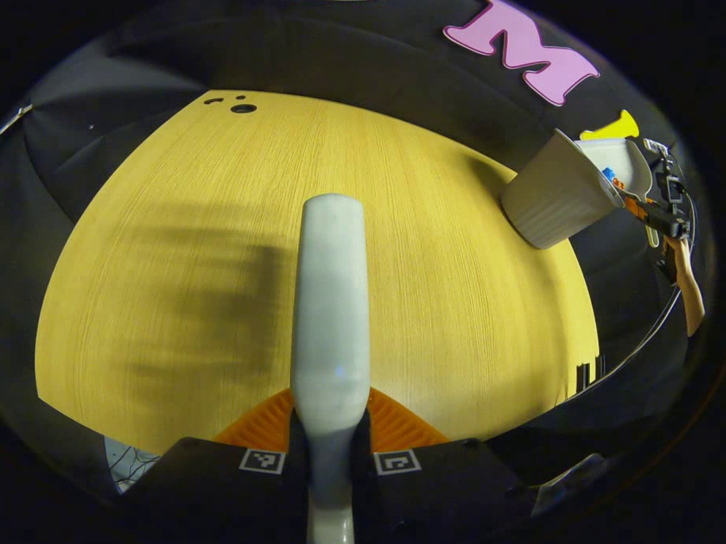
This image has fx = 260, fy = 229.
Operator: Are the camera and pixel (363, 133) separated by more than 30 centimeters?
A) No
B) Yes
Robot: B
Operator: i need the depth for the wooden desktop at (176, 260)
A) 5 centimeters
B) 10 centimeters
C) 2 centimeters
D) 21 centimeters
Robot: D
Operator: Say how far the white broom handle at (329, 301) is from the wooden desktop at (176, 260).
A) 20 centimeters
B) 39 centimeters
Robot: A
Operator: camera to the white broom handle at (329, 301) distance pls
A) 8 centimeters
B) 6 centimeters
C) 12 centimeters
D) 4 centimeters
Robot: C
